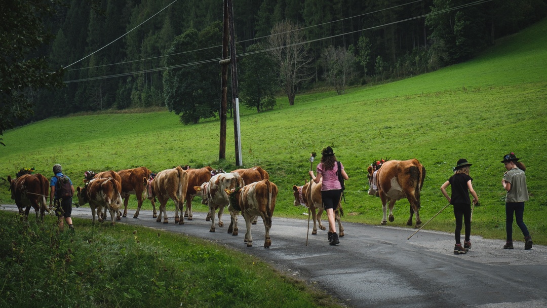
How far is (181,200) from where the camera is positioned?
60.2ft

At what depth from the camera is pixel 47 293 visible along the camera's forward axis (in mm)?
6895

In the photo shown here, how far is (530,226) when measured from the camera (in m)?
15.6

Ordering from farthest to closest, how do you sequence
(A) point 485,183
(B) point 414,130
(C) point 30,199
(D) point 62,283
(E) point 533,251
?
1. (B) point 414,130
2. (A) point 485,183
3. (C) point 30,199
4. (E) point 533,251
5. (D) point 62,283

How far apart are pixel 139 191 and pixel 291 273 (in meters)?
13.5

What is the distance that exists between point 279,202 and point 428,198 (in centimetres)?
719

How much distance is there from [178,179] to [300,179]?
10572 mm

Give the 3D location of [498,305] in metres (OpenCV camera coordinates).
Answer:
(3.15, 2.12, 7.25)

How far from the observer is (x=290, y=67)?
79.6m

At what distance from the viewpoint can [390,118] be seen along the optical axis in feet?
141

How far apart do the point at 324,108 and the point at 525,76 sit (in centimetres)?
2074

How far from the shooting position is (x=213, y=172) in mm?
19469

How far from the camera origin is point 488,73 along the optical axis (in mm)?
58875

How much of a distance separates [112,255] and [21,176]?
1293cm

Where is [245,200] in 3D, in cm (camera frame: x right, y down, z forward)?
(-70, 117, 1288)

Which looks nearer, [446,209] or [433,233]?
[433,233]

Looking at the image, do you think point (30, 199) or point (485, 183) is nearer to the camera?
point (30, 199)

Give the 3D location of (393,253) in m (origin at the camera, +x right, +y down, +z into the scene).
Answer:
(2.53, 2.08, 10.88)

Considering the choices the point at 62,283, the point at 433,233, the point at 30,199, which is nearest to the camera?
the point at 62,283

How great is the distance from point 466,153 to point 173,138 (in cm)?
3242

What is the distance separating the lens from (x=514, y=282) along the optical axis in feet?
27.3

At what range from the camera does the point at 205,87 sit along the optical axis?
2741 inches

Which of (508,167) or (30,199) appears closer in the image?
(508,167)
